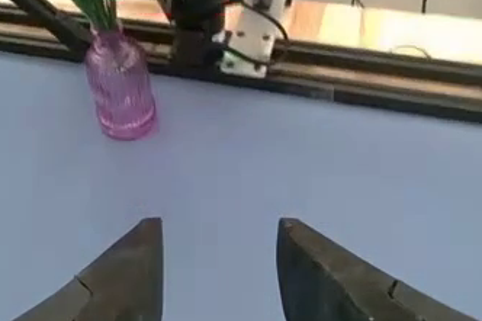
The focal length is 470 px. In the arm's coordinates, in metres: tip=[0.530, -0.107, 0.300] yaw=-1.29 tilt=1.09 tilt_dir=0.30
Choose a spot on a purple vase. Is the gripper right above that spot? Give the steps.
Purple vase: at (121, 89)
Spot straight below the gripper: below the image
Offset right in the image ≈ -0.072 m
Offset up in the image ≈ 0.288 m
Image right, in the arm's axes = (cos(yaw), sin(yaw)) = (cos(-1.29), sin(-1.29)) = (0.277, -0.961)
Image up, in the arm's axes = (-sin(yaw), cos(yaw)) = (0.961, 0.277)
Move = offset right × image right + offset up × image up = -0.072 × (0.277, -0.961) + 0.288 × (0.961, 0.277) = (0.257, 0.149) m
Target = tip + move = (0.530, -0.107) + (0.257, 0.149) = (0.787, 0.042) m
Distance to move = √(0.257² + 0.149²) = 0.297 m
Lined up (within 0.02 m)? 0.297 ≥ 0.02, so no
